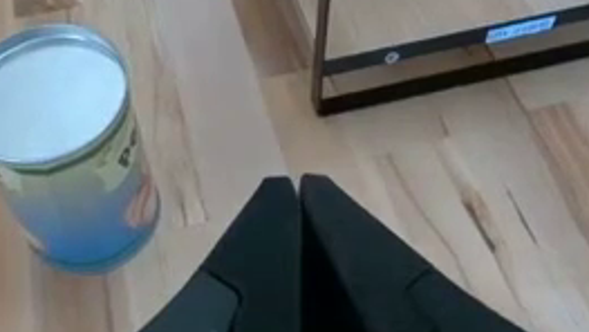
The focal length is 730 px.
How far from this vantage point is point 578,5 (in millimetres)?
376

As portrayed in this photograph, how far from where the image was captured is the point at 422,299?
0.071 meters

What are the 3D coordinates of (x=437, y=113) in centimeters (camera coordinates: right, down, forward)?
(7.4, -2.9, 39.3)

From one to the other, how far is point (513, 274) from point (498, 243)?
0.016 metres

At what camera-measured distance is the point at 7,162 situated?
260 millimetres

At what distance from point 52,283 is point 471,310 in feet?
0.978

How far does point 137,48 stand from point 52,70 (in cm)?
13.2

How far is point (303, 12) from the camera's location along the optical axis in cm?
37.4

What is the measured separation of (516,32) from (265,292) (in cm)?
33.3

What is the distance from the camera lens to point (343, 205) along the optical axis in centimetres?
9.6

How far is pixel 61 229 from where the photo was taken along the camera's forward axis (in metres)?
0.302

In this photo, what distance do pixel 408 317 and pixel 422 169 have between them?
0.312 m

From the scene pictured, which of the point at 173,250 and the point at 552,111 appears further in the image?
the point at 552,111

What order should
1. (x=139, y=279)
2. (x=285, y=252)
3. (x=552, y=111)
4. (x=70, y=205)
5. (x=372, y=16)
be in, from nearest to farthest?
(x=285, y=252) → (x=70, y=205) → (x=139, y=279) → (x=372, y=16) → (x=552, y=111)

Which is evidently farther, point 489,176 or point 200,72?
point 200,72

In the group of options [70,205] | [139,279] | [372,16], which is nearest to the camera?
[70,205]

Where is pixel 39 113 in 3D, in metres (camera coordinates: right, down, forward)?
(-0.099, -0.020, 0.273)

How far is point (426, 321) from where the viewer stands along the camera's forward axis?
67 millimetres

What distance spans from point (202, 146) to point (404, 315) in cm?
31.6

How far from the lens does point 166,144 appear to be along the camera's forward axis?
1.240 feet

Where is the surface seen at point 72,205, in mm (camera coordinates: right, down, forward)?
(-89, 16, 288)

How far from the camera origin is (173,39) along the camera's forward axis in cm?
41.6

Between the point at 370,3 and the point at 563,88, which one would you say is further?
the point at 563,88
